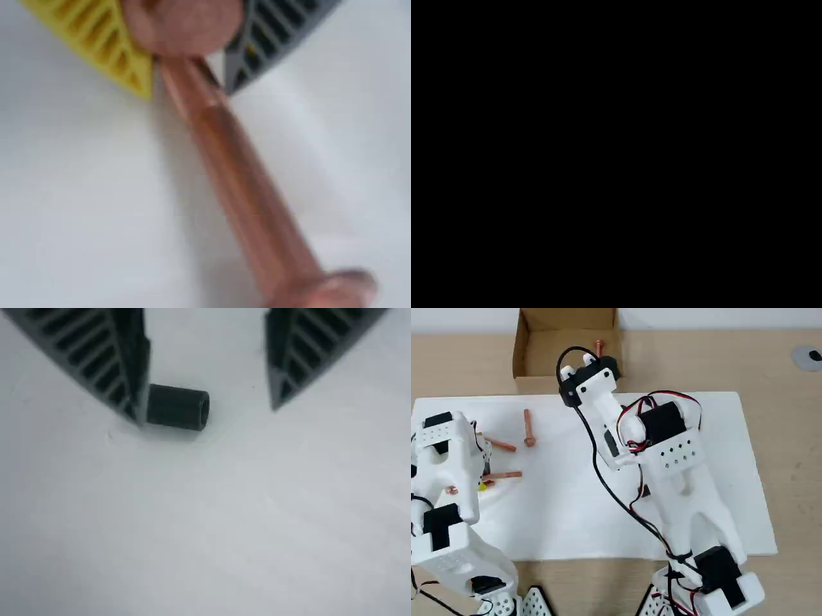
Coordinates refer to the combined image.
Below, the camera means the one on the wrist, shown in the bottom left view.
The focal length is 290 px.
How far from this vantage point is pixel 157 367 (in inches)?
9.18

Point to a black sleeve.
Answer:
(177,407)
